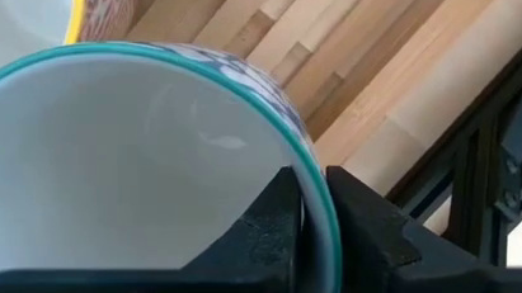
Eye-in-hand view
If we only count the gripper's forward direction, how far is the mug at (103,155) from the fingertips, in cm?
Estimated 1.4 cm.

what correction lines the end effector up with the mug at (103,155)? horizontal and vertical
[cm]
Correction is 6.2 cm to the left and 0.1 cm up.

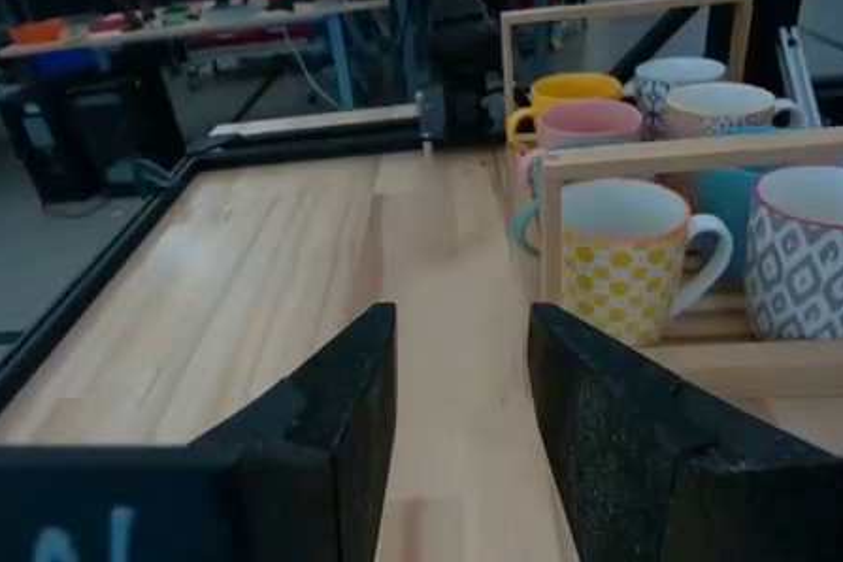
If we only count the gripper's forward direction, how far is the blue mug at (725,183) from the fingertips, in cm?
Estimated 32.5 cm.

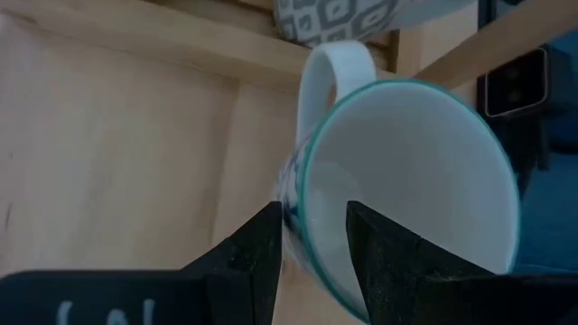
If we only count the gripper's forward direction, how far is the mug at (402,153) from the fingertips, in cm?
Estimated 3.2 cm.

